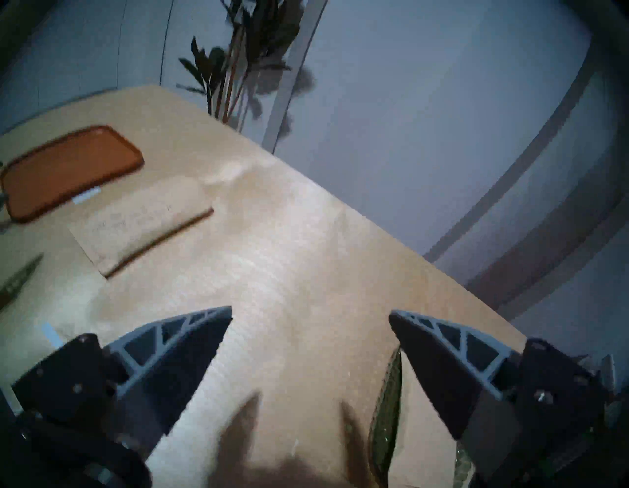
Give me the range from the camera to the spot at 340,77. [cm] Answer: 130
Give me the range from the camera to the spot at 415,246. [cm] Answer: 149
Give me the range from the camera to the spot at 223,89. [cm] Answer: 128
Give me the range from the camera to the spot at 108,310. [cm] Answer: 22
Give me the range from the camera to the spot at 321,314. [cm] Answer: 32
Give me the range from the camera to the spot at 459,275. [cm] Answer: 164
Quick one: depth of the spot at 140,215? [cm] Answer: 29
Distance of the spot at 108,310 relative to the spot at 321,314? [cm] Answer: 25
